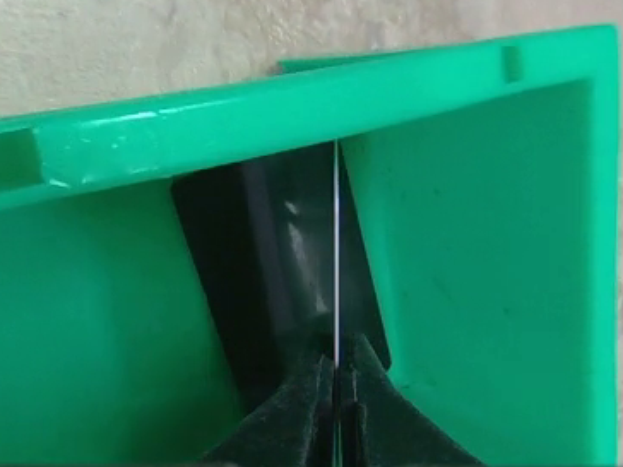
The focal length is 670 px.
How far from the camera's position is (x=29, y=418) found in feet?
0.529

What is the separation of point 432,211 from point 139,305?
82 mm

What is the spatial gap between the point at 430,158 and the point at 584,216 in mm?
45

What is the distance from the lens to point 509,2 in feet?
0.774

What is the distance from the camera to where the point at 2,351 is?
0.157 m

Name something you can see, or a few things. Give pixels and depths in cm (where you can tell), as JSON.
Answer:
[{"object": "thin card", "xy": [334, 250]}, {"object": "green bin", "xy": [468, 250], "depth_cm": 17.9}]

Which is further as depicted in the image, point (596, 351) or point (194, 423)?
point (194, 423)

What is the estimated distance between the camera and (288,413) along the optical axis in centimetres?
9.5

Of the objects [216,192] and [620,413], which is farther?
[620,413]

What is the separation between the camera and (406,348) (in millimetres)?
217

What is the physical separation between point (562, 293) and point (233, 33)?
4.20 inches

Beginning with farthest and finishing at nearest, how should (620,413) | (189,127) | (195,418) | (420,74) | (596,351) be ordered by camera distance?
(620,413)
(195,418)
(596,351)
(420,74)
(189,127)

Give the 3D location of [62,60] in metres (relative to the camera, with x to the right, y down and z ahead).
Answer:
(-0.056, -0.039, 0.157)

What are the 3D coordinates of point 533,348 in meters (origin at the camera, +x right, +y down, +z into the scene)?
(0.058, 0.030, 0.171)

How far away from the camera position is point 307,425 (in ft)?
0.296

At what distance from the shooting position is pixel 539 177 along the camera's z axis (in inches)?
6.08

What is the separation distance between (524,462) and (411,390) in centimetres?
4.7

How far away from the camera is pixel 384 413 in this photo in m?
0.094
